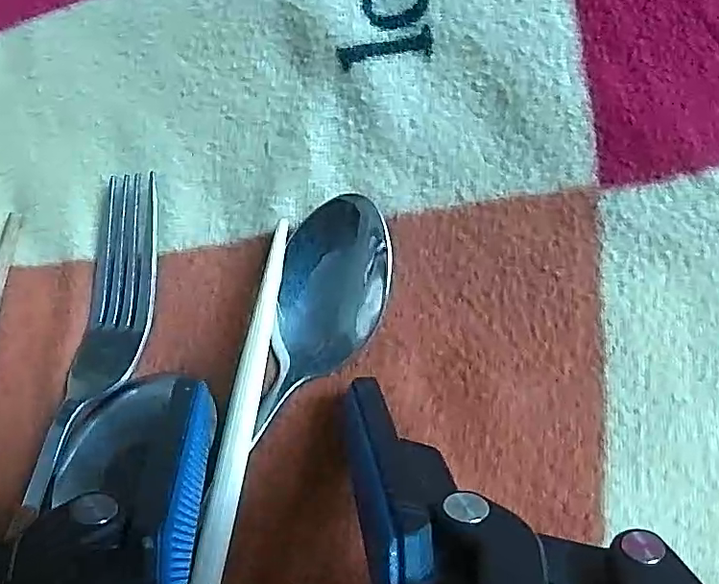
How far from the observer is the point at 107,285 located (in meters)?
0.155

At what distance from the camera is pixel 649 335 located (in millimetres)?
121

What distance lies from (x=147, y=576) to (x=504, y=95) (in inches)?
4.91

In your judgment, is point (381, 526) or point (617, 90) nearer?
point (381, 526)

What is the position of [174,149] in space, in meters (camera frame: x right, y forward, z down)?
(-0.051, 0.156, -0.040)

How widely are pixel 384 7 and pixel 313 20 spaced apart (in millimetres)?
19

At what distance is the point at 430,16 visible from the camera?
136mm

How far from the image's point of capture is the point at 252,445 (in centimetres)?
12.9

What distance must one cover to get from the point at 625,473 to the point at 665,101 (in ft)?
0.279

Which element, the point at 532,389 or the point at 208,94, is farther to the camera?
the point at 208,94

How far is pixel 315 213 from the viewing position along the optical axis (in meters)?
0.144

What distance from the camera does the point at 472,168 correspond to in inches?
5.46

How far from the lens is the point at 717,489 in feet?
0.346

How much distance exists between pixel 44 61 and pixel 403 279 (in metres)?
0.132

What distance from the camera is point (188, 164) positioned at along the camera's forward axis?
0.156 metres

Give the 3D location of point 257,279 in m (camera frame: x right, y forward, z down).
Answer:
(-0.025, 0.147, -0.003)

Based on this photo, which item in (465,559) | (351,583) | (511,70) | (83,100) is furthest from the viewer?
(83,100)

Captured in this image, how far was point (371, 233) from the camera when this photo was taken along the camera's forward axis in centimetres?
13.6

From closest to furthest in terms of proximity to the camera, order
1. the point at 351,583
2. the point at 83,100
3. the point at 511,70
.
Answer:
the point at 351,583 → the point at 511,70 → the point at 83,100

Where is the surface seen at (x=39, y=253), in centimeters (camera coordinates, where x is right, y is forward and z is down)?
(-9.9, 16.5, -1.1)

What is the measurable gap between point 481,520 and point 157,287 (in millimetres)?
107

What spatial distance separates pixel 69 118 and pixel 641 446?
0.588 feet
